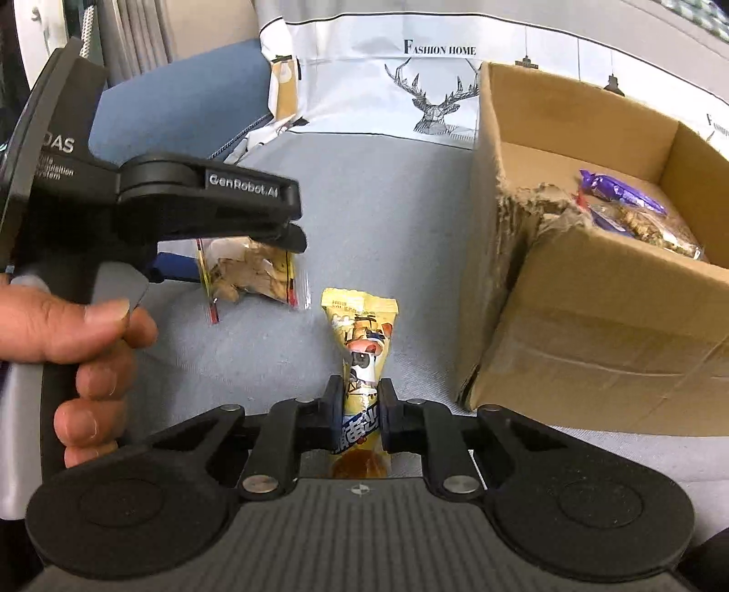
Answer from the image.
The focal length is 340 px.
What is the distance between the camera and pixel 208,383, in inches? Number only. 8
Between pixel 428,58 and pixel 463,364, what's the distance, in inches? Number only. 21
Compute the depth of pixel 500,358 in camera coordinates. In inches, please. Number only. 5
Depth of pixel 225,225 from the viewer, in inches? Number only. 6
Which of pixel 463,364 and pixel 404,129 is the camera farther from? pixel 404,129
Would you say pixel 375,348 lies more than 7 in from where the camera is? no
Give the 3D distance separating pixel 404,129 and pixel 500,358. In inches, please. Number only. 17
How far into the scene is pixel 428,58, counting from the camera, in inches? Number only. 18
